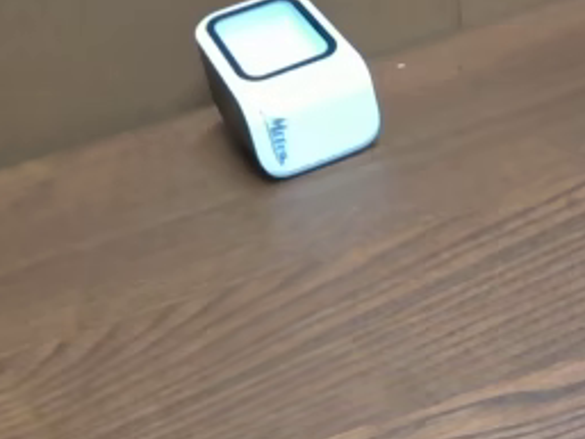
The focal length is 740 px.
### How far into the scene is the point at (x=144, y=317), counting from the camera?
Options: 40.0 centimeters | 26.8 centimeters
40.0 centimeters

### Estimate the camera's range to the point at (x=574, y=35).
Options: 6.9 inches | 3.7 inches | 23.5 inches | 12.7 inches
23.5 inches

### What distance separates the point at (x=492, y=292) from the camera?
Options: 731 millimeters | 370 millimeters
370 millimeters

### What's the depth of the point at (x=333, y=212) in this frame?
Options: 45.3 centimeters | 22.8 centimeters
45.3 centimeters

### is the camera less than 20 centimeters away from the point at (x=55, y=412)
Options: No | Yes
No

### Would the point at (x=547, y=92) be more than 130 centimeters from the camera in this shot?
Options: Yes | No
No

